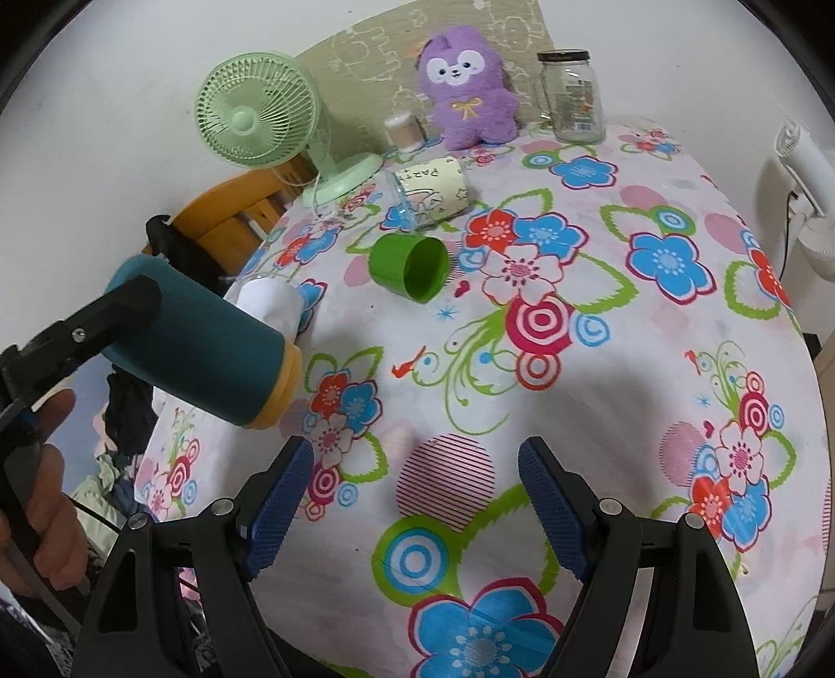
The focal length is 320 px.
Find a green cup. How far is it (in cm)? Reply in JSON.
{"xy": [398, 264], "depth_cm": 23.5}
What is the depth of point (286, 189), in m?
0.641
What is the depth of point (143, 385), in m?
0.797
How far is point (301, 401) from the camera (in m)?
0.258
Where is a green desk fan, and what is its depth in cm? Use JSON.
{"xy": [259, 111], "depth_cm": 32.5}
